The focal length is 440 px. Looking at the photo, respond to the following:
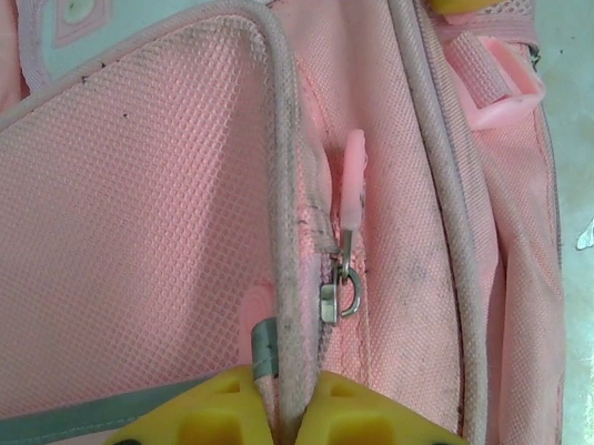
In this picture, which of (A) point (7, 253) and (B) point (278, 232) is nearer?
(B) point (278, 232)

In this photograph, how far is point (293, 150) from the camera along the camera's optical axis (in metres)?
0.092

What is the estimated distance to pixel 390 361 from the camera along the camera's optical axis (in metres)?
0.100

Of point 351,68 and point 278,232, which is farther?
point 351,68

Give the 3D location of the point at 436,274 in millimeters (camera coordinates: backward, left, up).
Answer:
(-106, -34, -13)

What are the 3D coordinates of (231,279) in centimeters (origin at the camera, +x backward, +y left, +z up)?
(-10.4, 1.6, -1.4)

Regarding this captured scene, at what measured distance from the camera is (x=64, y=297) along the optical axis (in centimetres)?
11.8

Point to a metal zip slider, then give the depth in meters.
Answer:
(339, 294), 0.095 meters

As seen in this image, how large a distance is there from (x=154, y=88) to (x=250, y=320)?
6.5 centimetres

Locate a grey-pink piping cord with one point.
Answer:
[287, 300]

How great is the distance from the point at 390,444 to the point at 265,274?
0.047 m

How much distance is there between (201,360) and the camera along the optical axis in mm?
104

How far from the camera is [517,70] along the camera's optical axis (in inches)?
5.51

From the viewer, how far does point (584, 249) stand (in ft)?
0.653

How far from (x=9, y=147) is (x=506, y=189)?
14.8 cm

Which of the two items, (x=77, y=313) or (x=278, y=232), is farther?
(x=77, y=313)

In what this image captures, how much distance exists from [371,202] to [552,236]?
0.072 meters

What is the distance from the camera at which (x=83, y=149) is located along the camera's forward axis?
11.8 centimetres

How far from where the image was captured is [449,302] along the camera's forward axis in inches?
4.16
